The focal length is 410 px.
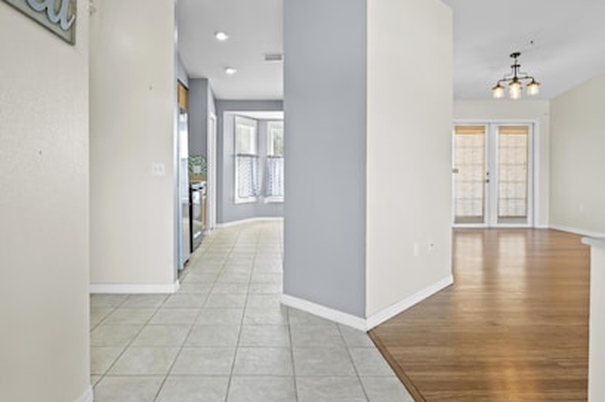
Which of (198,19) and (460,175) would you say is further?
(460,175)

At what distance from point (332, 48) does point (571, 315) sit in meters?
2.76

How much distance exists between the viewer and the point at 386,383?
2.18 meters

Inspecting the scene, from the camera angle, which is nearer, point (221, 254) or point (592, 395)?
point (592, 395)

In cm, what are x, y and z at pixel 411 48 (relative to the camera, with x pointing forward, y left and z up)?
(342, -89, 127)

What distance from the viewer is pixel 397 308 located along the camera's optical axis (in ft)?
10.6

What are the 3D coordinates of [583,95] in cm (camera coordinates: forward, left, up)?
(761, -494, 189)

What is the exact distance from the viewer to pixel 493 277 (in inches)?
179

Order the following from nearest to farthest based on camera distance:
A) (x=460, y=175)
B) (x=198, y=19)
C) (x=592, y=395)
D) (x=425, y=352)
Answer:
(x=592, y=395), (x=425, y=352), (x=198, y=19), (x=460, y=175)

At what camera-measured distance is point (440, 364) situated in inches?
95.9

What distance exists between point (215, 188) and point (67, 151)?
661 cm

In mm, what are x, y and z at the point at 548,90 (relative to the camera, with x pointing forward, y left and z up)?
(8008, -4569, 2082)

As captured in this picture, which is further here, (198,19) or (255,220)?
(255,220)

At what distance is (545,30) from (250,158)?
579 cm

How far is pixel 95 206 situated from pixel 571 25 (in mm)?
6136

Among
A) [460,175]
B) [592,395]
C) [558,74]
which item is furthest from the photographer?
[460,175]

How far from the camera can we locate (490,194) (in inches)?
339

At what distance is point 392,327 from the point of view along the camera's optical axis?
2972 mm

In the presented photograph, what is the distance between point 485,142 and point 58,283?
855 centimetres

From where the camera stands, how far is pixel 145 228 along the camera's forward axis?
3.61 m

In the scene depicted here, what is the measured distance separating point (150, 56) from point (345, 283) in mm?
2578

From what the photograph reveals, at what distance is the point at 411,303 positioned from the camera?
3459 millimetres

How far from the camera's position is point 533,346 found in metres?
2.74
